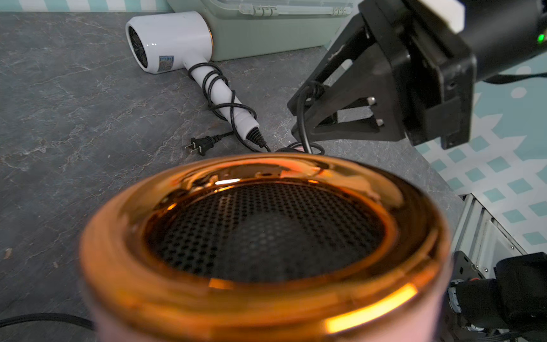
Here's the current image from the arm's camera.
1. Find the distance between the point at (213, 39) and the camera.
37.4 centimeters
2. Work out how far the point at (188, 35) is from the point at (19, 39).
22.6 centimeters
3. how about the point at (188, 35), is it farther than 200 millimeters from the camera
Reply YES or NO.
YES
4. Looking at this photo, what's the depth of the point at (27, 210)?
21.6 centimeters
